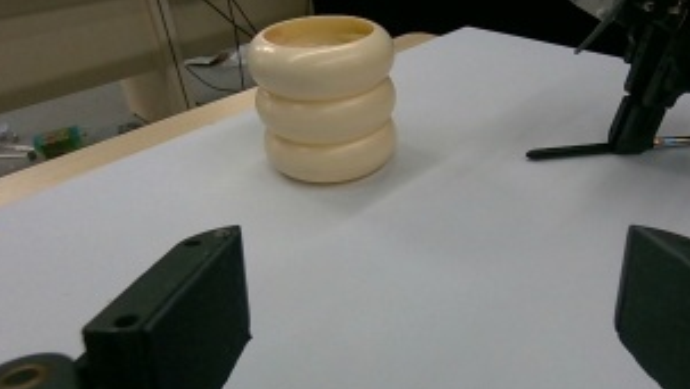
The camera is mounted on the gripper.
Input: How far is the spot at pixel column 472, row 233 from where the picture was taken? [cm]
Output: 30.6 cm
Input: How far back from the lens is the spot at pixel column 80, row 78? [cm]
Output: 162.3 cm
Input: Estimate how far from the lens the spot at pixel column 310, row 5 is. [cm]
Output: 189.5 cm
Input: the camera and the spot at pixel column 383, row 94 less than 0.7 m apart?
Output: yes
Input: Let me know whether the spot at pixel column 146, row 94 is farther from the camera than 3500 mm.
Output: no
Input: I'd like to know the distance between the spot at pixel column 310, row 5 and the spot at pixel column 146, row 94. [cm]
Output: 72.2 cm
